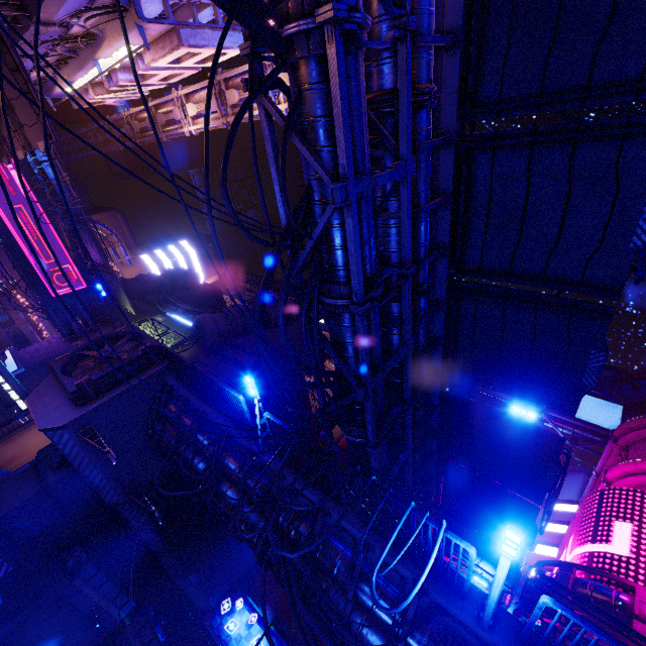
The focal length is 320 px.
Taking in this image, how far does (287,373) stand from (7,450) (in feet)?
119

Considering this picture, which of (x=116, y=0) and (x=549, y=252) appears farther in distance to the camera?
(x=549, y=252)

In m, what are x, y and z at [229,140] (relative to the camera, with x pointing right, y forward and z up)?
(-1.54, 5.34, 3.01)

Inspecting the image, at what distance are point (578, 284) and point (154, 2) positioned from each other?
18.5 m

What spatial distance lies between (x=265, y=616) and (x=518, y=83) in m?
15.3

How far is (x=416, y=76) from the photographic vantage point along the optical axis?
23.5 ft

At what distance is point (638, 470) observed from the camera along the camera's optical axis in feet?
72.5

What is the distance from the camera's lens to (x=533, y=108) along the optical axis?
758 cm

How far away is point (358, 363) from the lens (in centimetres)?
884

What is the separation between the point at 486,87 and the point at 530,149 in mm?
1870

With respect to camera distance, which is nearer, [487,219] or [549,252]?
[549,252]

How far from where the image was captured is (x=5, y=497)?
1438 centimetres

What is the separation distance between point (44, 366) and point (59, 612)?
20.6m

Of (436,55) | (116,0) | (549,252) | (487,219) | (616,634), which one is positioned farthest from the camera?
(616,634)

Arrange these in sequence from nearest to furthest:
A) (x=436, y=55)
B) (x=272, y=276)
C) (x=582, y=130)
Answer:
(x=272, y=276) → (x=582, y=130) → (x=436, y=55)

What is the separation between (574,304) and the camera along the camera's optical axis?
29.4ft

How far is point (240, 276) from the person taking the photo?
73.9 meters

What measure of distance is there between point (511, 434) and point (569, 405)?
9.14ft

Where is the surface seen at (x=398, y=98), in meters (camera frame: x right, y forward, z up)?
(1.71, 7.35, 5.11)

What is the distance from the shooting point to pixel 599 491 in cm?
2081

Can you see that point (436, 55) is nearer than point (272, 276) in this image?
No

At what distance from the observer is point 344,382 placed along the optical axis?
9.39 metres

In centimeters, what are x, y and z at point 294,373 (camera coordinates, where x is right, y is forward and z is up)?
(-264, 2961, -467)
